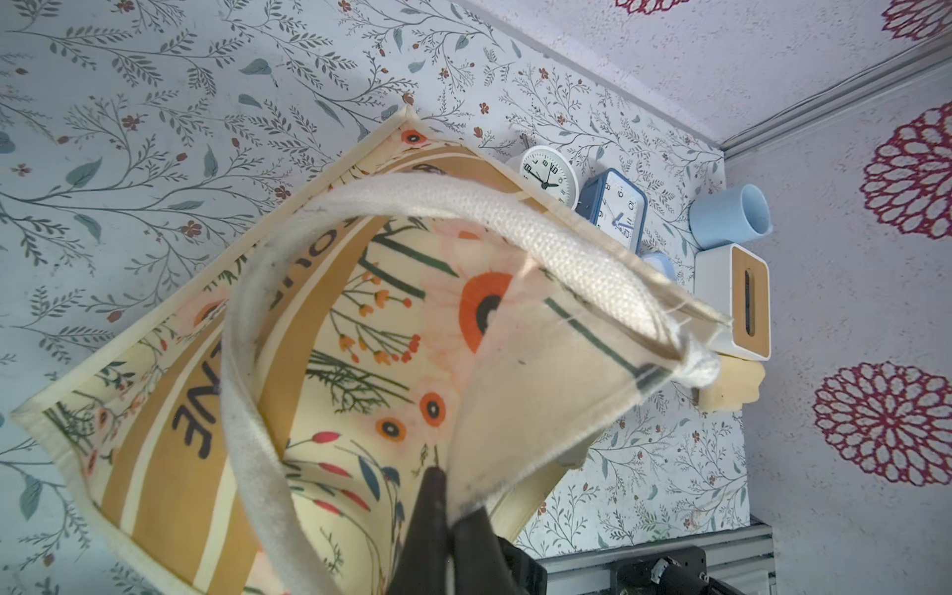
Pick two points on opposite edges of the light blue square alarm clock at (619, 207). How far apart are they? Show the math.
Physical span ≈ 11.0 cm
Edges: (585, 183), (644, 224)
Apparent span = √((644 − 585)² + (224 − 183)²) = 72 px
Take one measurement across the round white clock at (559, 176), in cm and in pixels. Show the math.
Physical span ≈ 9.2 cm
Edges: (523, 153), (579, 189)
Apparent span = √((579 − 523)² + (189 − 153)²) = 67 px
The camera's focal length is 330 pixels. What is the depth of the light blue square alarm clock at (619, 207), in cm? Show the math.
Distance = focal length × physical span / apparent span = 330 × 11.0 / 72 = 50.4 cm
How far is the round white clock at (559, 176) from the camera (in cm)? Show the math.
Distance = focal length × physical span / apparent span = 330 × 9.2 / 67 = 45.3 cm
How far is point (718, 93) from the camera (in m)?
0.643
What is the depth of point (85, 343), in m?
0.277
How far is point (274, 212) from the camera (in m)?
0.336
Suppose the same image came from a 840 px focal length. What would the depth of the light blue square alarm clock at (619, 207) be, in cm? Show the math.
Distance = focal length × physical span / apparent span = 840 × 11.0 / 72 = 128.3 cm
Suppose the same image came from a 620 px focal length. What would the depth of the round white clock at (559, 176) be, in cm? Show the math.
Distance = focal length × physical span / apparent span = 620 × 9.2 / 67 = 85.1 cm
